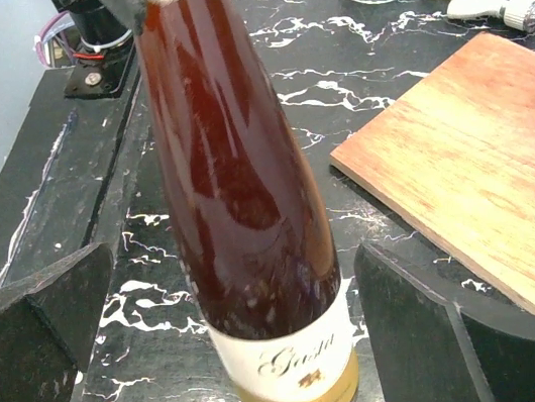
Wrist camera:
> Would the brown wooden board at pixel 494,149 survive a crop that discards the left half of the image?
yes
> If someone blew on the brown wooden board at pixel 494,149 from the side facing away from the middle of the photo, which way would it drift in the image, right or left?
left
